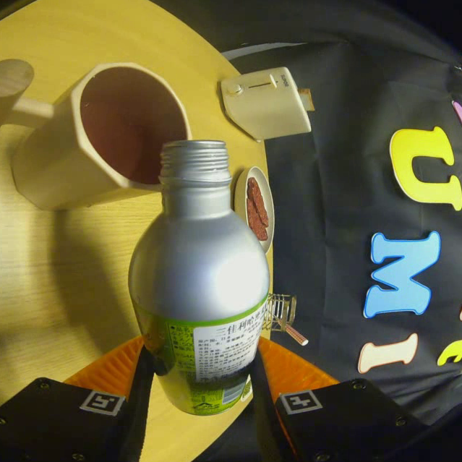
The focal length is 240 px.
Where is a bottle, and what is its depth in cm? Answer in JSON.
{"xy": [200, 270], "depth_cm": 8.1}
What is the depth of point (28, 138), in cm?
11.1
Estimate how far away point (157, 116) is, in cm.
15.8
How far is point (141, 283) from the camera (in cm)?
8.8
